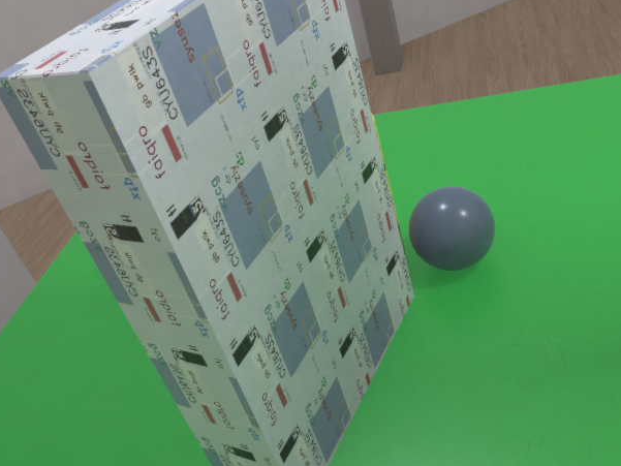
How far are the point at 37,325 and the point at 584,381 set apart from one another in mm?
482

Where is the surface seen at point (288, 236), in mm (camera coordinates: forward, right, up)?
(352, -12, -2)

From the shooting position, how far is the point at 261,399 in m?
0.341

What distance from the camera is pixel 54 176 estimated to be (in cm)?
28.2

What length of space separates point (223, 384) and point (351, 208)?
14.3cm

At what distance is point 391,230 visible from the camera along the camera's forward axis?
468mm

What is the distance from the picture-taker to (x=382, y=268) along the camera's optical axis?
461mm

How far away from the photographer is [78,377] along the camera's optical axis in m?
0.545

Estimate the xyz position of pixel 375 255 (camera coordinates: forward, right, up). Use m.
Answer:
(0.449, 0.045, -0.016)

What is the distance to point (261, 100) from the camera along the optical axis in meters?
0.321

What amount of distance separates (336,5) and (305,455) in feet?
0.863

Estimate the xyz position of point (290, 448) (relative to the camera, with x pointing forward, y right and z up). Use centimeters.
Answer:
(37.1, -1.1, -12.3)

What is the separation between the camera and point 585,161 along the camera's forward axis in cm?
60.2

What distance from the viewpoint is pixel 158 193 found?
26.4cm

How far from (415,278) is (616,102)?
310 mm

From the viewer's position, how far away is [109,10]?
301mm

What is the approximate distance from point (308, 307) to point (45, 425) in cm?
27.0

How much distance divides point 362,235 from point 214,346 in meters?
0.152
